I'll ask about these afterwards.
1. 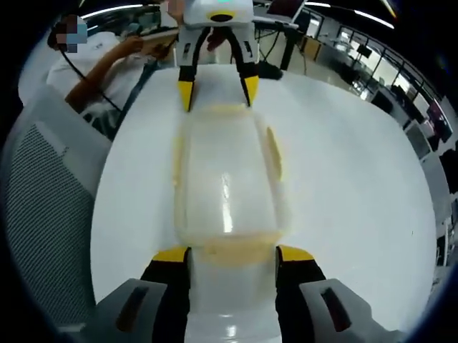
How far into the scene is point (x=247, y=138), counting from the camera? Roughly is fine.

The depth is 19 cm.

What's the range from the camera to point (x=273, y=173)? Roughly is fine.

Estimated at 17 cm.

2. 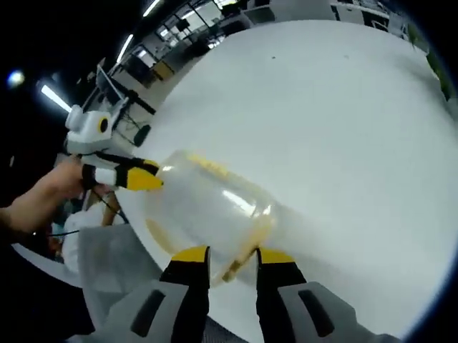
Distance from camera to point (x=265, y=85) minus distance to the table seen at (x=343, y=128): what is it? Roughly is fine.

Point (x=265, y=85) sits 12 cm further back.

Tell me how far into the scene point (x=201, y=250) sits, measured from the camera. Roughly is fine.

That's 9 cm.

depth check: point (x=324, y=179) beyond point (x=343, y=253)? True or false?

True

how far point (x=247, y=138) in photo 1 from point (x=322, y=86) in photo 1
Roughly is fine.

Best guess: 36 cm.

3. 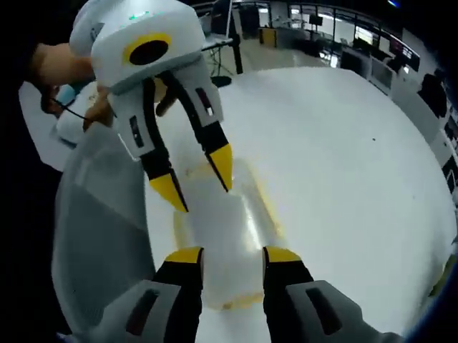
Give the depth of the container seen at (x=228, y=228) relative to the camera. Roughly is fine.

About 23 cm from the camera.

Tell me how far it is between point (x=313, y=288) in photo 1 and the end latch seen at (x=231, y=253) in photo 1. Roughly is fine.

Somewhere around 9 cm.

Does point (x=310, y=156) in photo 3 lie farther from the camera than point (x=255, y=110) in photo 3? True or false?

False

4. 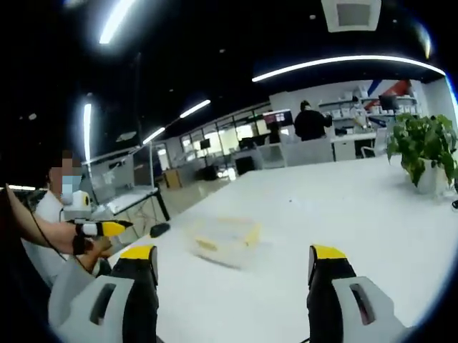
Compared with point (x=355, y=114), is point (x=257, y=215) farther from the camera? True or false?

False

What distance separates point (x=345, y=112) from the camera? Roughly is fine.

The depth is 336 cm.

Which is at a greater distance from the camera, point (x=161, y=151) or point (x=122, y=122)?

Point (x=161, y=151) is more distant.

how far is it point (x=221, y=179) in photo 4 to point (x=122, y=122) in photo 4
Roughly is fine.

~359 cm

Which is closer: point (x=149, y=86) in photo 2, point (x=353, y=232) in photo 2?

Should be point (x=353, y=232) in photo 2.

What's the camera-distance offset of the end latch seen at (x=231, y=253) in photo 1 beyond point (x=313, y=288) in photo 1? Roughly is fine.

Depth difference is 8 cm.

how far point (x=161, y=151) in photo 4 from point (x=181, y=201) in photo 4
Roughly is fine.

approx 286 cm

